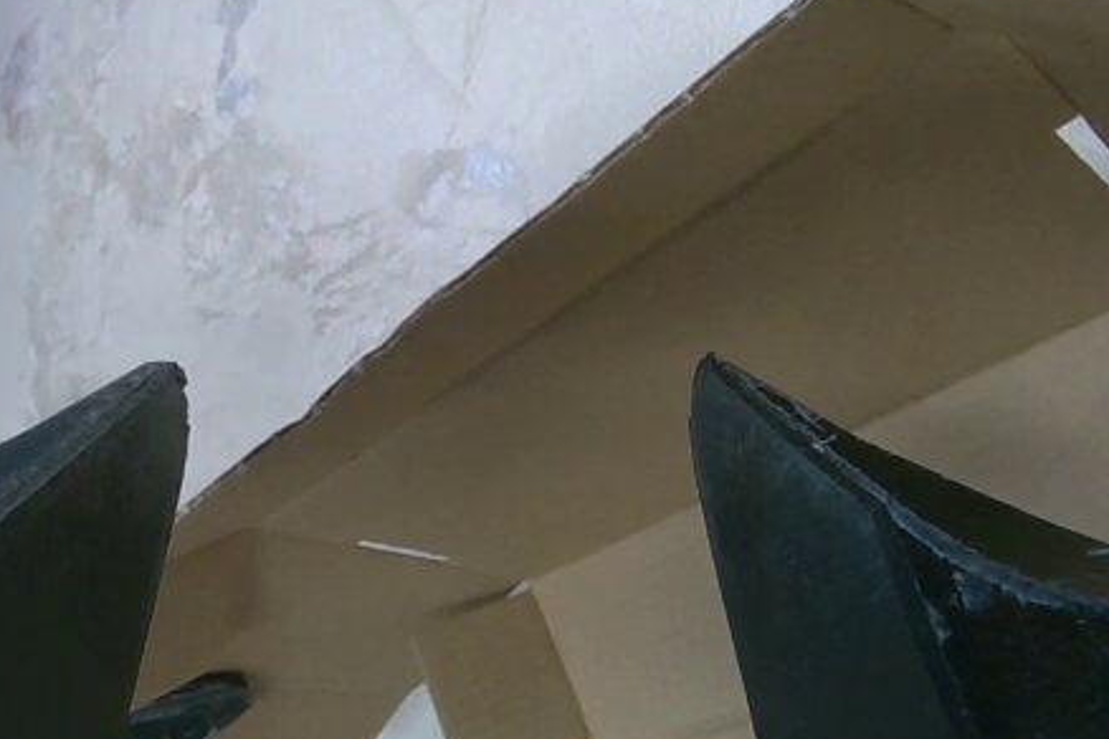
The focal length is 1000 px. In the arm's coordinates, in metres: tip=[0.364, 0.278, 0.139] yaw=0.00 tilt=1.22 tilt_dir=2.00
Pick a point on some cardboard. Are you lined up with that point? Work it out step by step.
Cardboard: at (864, 213)
Going straight down, the gripper lands at: (650, 390)
Gap right in the picture ≈ 0.045 m
Gap up in the picture ≈ 0.026 m
Picture right, in the arm's axes = (cos(yaw), sin(yaw)) = (cos(0.00), sin(0.00)) = (1.000, 0.000)
Picture up, in the arm's axes = (-sin(yaw), cos(yaw)) = (0.000, 1.000)
Move = gap right × picture right + gap up × picture up = 0.045 × (1.000, 0.000) + 0.026 × (0.000, 1.000) = (0.045, 0.026) m
Goal = tip + move = (0.364, 0.278) + (0.045, 0.026) = (0.409, 0.304) m
Length of the move = √(0.045² + 0.026²) = 0.052 m
Lined up (within 0.02 m)? 0.052 ≥ 0.02, so no
